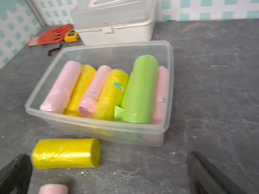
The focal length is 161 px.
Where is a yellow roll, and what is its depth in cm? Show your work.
Location: (66, 157)
Edge pixels: (32, 154), (100, 152)
Size in the image = sqrt((100 - 32)^2 + (154 - 152)^2) = 68 px
Physical size: about 13.7 cm
Distance from the camera = focal length * physical size / size in the image = 161 * 13.7 / 68 = 32.4 cm
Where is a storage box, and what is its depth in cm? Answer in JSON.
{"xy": [97, 126], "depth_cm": 27.3}
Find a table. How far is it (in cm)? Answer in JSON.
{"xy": [229, 85], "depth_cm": 34.1}
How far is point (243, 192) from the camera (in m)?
0.065
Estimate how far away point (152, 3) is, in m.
0.491
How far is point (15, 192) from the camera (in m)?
0.083
